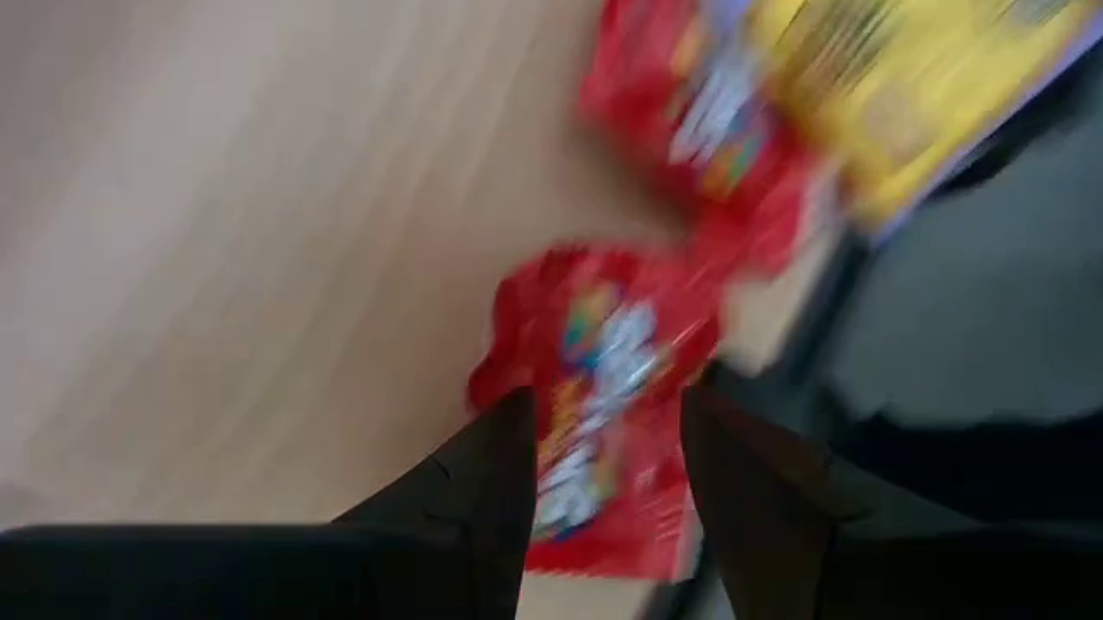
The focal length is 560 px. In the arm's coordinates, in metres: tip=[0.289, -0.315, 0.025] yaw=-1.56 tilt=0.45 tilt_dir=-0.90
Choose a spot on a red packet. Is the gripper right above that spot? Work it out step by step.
Red packet: at (593, 388)
Where the gripper would land: (585, 401)
Offset right in the picture ≈ 0.002 m
Offset up in the picture ≈ 0.002 m
Picture right, in the arm's axes = (cos(yaw), sin(yaw)) = (cos(-1.56), sin(-1.56)) = (0.011, -1.000)
Picture up, in the arm's axes = (-sin(yaw), cos(yaw)) = (1.000, 0.011)
Move = offset right × picture right + offset up × picture up = 0.002 × (0.011, -1.000) + 0.002 × (1.000, 0.011) = (0.002, -0.002) m
Target = tip + move = (0.289, -0.315) + (0.002, -0.002) = (0.291, -0.317) m
Length of the move = √(0.002² + (-0.002)²) = 0.003 m
Lined up (within 0.02 m)? 0.003 < 0.02, so yes
